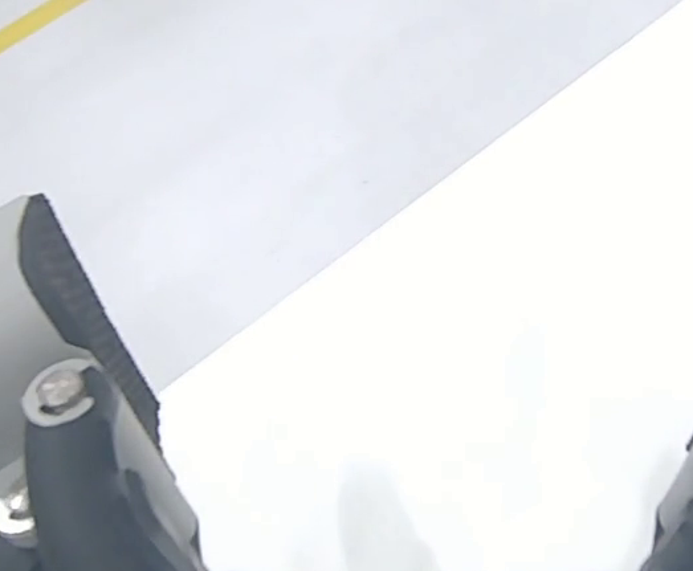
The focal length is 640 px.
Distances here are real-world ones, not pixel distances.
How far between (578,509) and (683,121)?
0.674 feet

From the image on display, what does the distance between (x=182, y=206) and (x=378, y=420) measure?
3.286 ft

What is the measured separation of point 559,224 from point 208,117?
1118mm

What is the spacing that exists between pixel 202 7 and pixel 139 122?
0.360m

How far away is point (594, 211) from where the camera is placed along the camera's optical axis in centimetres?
30.1

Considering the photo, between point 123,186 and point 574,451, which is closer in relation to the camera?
point 574,451

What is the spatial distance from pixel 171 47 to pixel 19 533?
152.0cm

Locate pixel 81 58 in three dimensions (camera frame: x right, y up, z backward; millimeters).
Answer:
(-621, 530, -1504)

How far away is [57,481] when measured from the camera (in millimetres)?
75

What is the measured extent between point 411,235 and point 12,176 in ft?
4.212

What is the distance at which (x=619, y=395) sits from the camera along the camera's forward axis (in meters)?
0.260

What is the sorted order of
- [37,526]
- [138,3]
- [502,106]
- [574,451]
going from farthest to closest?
1. [138,3]
2. [502,106]
3. [574,451]
4. [37,526]

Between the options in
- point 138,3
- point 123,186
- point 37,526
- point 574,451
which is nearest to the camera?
point 37,526

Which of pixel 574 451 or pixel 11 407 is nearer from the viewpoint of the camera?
pixel 11 407

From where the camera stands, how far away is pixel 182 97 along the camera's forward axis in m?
1.350

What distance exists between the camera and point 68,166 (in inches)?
52.62

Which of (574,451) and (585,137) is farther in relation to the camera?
(585,137)

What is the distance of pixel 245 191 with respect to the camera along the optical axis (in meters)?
1.185

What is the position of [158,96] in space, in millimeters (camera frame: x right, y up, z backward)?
(-402, 405, -1373)

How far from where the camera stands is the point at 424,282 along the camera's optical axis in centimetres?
30.4

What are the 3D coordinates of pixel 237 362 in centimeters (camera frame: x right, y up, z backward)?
(-5.0, -3.5, -30.8)

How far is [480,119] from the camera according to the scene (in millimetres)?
1122

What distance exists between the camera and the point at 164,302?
1.116 m
